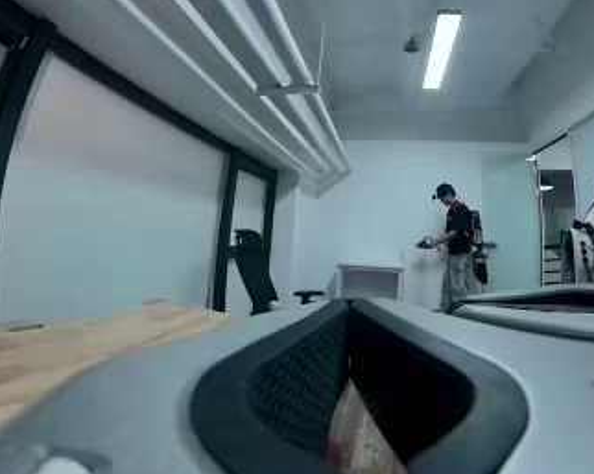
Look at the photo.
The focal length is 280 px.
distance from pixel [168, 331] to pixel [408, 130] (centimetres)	385
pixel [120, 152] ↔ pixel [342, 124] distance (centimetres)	327
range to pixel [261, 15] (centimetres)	93
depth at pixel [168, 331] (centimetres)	98
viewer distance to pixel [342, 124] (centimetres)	390
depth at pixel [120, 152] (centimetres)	136
